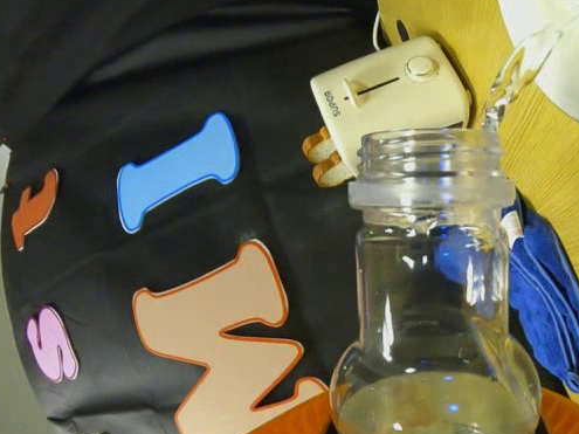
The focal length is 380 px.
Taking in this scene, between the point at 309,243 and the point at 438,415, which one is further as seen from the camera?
the point at 309,243

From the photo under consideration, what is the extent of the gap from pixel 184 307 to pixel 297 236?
0.22m

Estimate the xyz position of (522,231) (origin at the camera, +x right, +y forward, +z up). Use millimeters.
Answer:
(214, 299, -14)

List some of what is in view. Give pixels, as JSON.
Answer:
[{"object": "clear plastic water bottle", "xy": [435, 355]}]

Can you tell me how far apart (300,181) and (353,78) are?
24.7cm

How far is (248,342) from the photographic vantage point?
0.52m

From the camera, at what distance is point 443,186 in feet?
0.24

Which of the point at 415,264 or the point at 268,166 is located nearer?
the point at 415,264

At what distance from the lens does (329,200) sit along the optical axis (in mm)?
551

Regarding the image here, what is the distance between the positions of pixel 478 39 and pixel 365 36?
1.355ft

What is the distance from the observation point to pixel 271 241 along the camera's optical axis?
557mm

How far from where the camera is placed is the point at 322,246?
1.750ft

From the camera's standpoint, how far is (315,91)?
36.5 centimetres

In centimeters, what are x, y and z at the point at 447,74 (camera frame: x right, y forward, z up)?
(14.5, 32.7, 16.6)

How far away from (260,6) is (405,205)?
32.21 inches

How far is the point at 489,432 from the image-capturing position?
66mm

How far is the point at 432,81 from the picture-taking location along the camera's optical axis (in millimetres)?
329

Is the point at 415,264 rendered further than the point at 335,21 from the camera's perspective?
No
